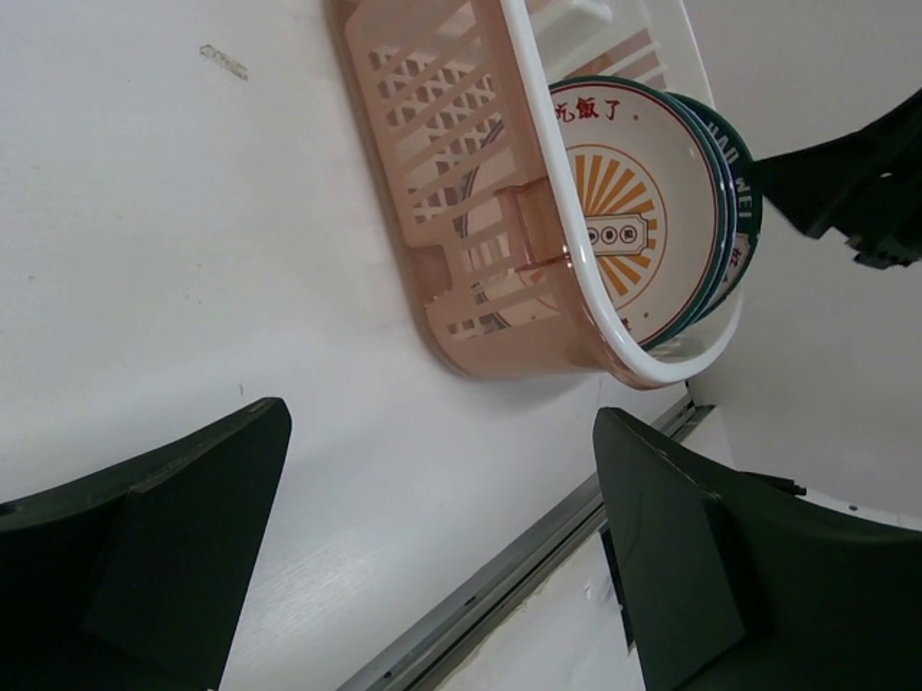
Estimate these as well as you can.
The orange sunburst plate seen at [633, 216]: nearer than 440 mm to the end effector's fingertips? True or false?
True

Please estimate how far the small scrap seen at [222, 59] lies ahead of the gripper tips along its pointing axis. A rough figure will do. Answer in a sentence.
The approach-axis offset between the TCP and the small scrap seen at [222, 59] is 278 mm.

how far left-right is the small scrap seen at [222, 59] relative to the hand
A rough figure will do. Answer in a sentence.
Taken left-right from the claw, the small scrap seen at [222, 59] is located 145 mm to the left.

